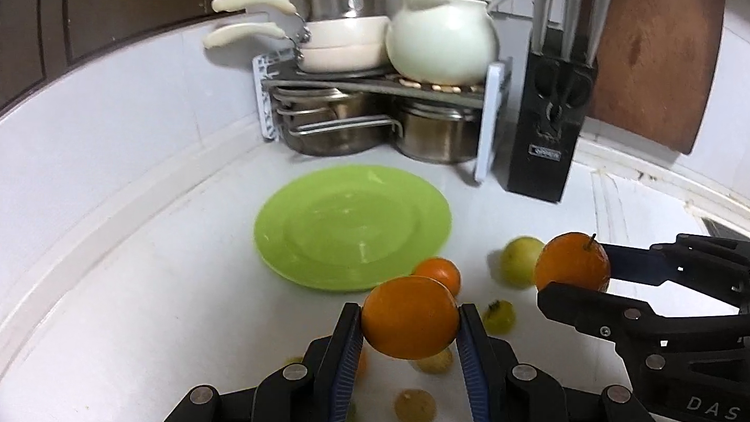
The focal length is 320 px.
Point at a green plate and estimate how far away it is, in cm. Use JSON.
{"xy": [347, 227], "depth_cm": 35.9}
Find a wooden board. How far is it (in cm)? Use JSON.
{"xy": [658, 50], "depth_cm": 34.2}
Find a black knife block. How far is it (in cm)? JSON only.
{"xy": [557, 85], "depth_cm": 31.9}
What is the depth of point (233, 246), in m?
0.333
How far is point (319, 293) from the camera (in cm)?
28.9
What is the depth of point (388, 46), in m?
0.378
